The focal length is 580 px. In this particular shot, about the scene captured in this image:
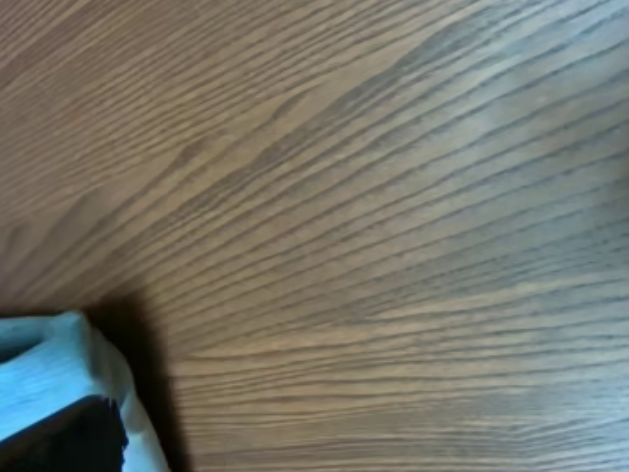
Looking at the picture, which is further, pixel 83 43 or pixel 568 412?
pixel 83 43

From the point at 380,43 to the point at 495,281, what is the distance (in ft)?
0.398

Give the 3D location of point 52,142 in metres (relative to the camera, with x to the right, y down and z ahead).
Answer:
(-0.165, -0.060, 0.386)

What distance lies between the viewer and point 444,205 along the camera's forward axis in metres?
0.262

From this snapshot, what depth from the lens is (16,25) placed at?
0.367 meters

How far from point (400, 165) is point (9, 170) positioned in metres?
0.288

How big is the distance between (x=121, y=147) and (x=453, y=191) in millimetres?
206

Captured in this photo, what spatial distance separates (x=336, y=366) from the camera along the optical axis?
32.7cm

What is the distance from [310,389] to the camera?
0.343 m

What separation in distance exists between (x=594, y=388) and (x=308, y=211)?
16.4 centimetres

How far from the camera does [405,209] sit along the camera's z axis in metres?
0.273

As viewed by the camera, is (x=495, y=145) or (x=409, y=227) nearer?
(x=495, y=145)

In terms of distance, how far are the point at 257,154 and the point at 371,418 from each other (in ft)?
0.525

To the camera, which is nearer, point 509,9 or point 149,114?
point 509,9

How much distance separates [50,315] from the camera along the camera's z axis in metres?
0.450

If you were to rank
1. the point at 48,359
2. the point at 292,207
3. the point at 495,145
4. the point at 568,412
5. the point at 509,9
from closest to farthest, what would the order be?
the point at 509,9 → the point at 495,145 → the point at 568,412 → the point at 292,207 → the point at 48,359

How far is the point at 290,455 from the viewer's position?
0.369m

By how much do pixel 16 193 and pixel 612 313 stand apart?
385 millimetres

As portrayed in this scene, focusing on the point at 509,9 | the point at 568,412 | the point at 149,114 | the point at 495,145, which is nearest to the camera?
the point at 509,9

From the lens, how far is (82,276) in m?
0.415

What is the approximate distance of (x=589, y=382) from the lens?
9.98 inches

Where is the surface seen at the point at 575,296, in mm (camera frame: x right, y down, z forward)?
(116, 27, 244)

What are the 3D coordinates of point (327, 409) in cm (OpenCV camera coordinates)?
(0.9, 10.1, 34.1)
